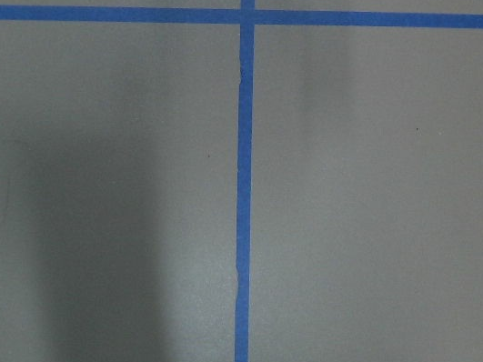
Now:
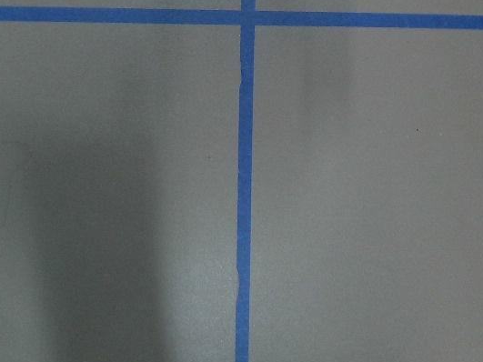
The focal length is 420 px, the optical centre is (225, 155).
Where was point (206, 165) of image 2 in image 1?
[206, 164]
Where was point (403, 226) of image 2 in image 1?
[403, 226]
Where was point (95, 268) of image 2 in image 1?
[94, 267]
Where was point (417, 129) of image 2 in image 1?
[417, 128]
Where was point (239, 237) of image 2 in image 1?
[239, 237]
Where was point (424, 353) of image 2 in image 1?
[423, 352]
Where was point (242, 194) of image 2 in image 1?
[241, 193]
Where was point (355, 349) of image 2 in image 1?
[354, 349]
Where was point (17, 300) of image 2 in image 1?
[16, 299]
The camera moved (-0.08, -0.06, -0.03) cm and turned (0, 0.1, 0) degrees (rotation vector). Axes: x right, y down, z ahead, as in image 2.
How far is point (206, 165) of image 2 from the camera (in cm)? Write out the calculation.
In image 1: (206, 164)
Lens distortion: small
With the camera's turn undone = (206, 164) rotated by (0, -0.1, 0) degrees = (205, 164)
Disparity in x = 205 - 206 = -1 px, too small to triangulate
Estimated depth ~ 30.5 cm
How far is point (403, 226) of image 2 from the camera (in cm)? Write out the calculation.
In image 1: (403, 226)
Lens distortion: small
With the camera's turn undone = (403, 226) rotated by (0, -0.1, 0) degrees = (402, 226)
Disparity in x = 402 - 403 = -1 px, too small to triangulate
Estimated depth ~ 31.4 cm
